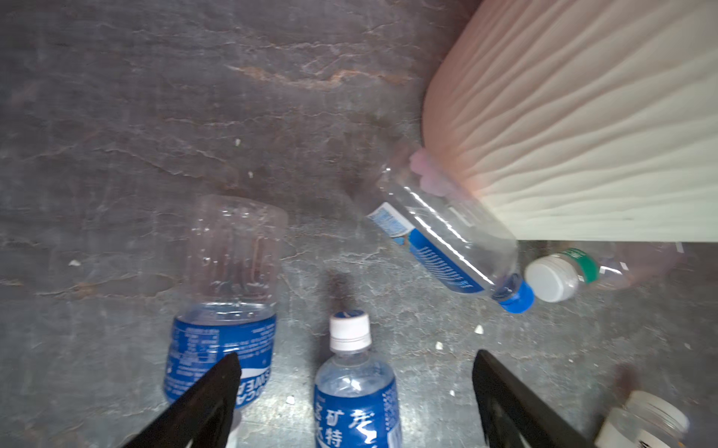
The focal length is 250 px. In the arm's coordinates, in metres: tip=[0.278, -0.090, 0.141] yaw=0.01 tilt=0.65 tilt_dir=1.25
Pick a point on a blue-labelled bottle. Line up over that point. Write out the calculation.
Blue-labelled bottle: pixel (225, 321)
Where the gripper would land: (316, 307)
Gap right in the picture ~ -0.060 m
Gap up in the picture ~ 0.005 m, after correcting for the viewing angle (in raw pixels, the point is below the landing spot)
Picture right, in the arm's axes = (cos(yaw), sin(yaw)) = (cos(0.01), sin(0.01)) = (1.000, 0.010)
Picture up, in the arm's axes = (-sin(yaw), cos(yaw)) = (-0.010, 1.000)
Move = gap right * picture right + gap up * picture up = -0.060 * (1.000, 0.010) + 0.005 * (-0.010, 1.000) = (-0.060, 0.004) m
Goal = tip + move = (0.278, -0.090) + (-0.060, 0.004) = (0.218, -0.086) m
Distance to move = sqrt((-0.060)**2 + 0.004**2) = 0.060 m
Lined up already (within 0.02 m)? 0.060 >= 0.02, so no
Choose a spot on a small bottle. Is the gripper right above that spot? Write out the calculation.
Small bottle: pixel (649, 423)
Where the gripper would land: (316, 307)
Gap right in the picture ~ 0.325 m
Gap up in the picture ~ -0.114 m
Picture right, in the arm's axes = (cos(yaw), sin(yaw)) = (cos(0.01), sin(0.01)) = (1.000, 0.010)
Picture up, in the arm's axes = (-sin(yaw), cos(yaw)) = (-0.010, 1.000)
Move = gap right * picture right + gap up * picture up = 0.325 * (1.000, 0.010) + (-0.114) * (-0.010, 1.000) = (0.326, -0.111) m
Goal = tip + move = (0.278, -0.090) + (0.326, -0.111) = (0.604, -0.201) m
Distance to move = sqrt(0.326**2 + (-0.111)**2) = 0.344 m
Lined up (within 0.02 m)? 0.344 >= 0.02, so no
